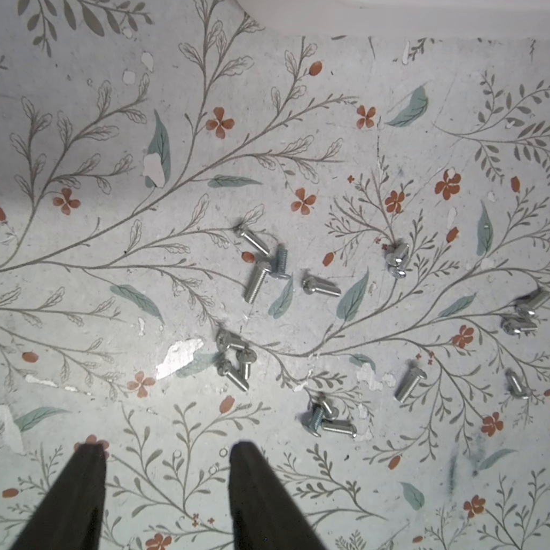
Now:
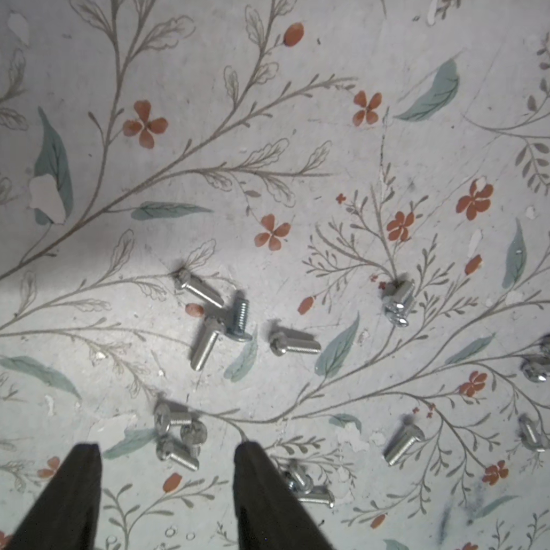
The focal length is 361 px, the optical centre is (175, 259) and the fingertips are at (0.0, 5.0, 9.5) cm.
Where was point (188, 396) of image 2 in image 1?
[241, 327]
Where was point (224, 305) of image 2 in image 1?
[269, 254]
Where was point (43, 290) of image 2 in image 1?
[145, 234]
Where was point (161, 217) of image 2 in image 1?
[227, 186]
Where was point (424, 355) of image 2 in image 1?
[421, 308]
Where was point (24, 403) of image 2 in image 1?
[123, 323]
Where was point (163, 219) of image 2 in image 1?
[228, 187]
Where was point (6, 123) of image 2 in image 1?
[133, 119]
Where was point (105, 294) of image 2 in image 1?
[187, 240]
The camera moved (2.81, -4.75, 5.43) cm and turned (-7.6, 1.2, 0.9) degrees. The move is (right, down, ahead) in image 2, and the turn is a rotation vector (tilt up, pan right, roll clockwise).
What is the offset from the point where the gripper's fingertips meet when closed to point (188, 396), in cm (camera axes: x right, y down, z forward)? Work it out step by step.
In image 1: (241, 327)
Lens distortion: small
Without the rotation = (241, 327) rotated by (7.6, -1.2, -0.9) degrees = (233, 277)
Disparity in y = 277 − 396 = -119 px
Pixels from centre = 277 − 259 = 18 px
Depth = (focal length × move down − pixels from centre × move ahead) / disparity = (361 × (-4.75) − 18 × 5.43) / (-119) = (-1714.75 − 97.74) / (-119) = -1812.49 / (-119) = 15.2 cm
Right of the camera ≈ 0.5 cm
Down from the camera ≈ 5.4 cm
From the fingertips = (right, down, depth) − fingertips = (0.5, 5.4, 15.2) − (0.0, 5.0, 9.5) = (0.5, 0.4, 5.7) cm
Would the fingertips close on that exact spot? no
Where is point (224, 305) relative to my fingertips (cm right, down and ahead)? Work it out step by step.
In image 1: (269, 254)
Lens distortion: small
Without the rotation = (269, 254) rotated by (7.6, -1.2, -0.9) degrees = (261, 204)
Disparity in y = 204 − 305 = -101 px
Pixels from centre = 204 − 259 = -55 px
Depth = (focal length × move down − pixels from centre × move ahead) / disparity = (361 × (-4.75) − (-55) × 5.43) / (-101) = (-1714.75 − (-298.65)) / (-101) = -1416.1 / (-101) = 14.0 cm
Right of the camera = (x − centre x) × depth / focal length = (224 − 175) × 14.0 / 361 = 1.9 cm
Down from the camera = (y − centre y) × depth / focal length = (305 − 259) × 14.0 / 361 = 1.8 cm
From the fingertips = (right, down, depth) − fingertips = (1.9, 1.8, 14.0) − (0.0, 5.0, 9.5) = (1.9, -3.2, 4.5) cm
Would the fingertips close on that exact spot? no
